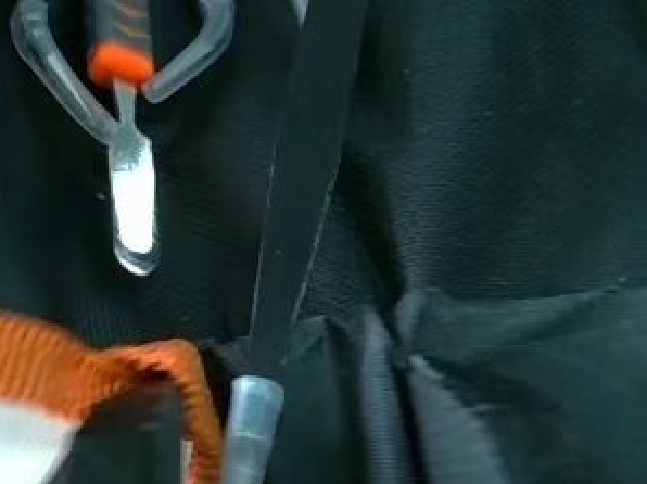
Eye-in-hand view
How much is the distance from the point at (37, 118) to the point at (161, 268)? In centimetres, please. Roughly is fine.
3 centimetres
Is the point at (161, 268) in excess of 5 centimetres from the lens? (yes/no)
yes
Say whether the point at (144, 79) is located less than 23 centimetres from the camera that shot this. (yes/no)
yes
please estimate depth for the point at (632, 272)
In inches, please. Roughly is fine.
5 inches
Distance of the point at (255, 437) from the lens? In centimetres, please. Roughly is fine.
9 centimetres
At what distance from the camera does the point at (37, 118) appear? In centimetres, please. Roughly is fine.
12 centimetres
